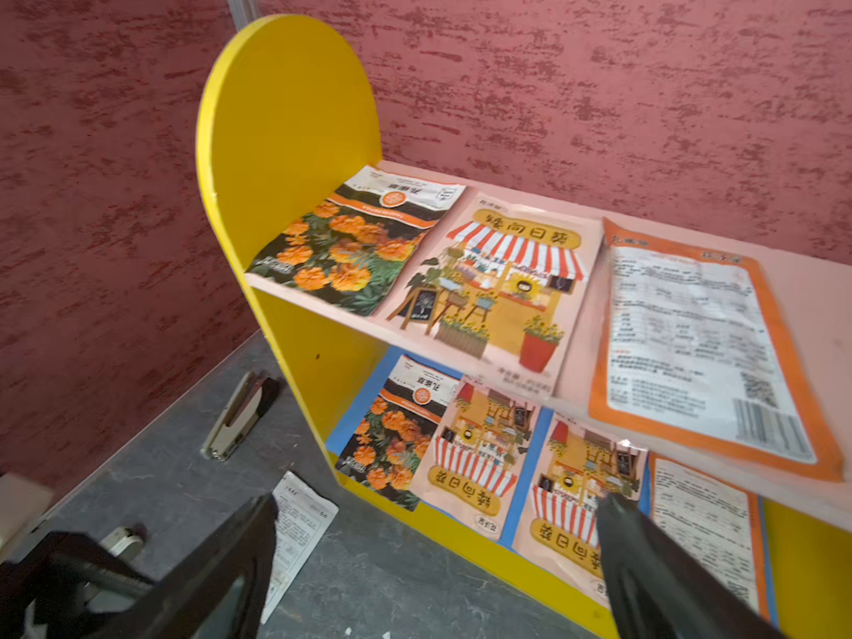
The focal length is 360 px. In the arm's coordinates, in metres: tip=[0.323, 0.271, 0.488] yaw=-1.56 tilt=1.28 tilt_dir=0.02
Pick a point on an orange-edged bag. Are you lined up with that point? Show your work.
Orange-edged bag: pixel (701, 342)
Going straight down, the gripper lands at: (436, 581)
Offset right in the image ≈ 0.158 m
Offset up in the image ≈ 0.111 m
Image right, in the arm's axes = (cos(yaw), sin(yaw)) = (cos(-1.56), sin(-1.56)) = (0.011, -1.000)
Image up, in the arm's axes = (-sin(yaw), cos(yaw)) = (1.000, 0.011)
Move = offset right × image right + offset up × image up = 0.158 × (0.011, -1.000) + 0.111 × (1.000, 0.011) = (0.113, -0.157) m
Target = tip + move = (0.323, 0.271) + (0.113, -0.157) = (0.436, 0.114) m
Length of the move = √(0.113² + (-0.157)²) = 0.193 m
Lined up (within 0.02 m)? 0.193 ≥ 0.02, so no
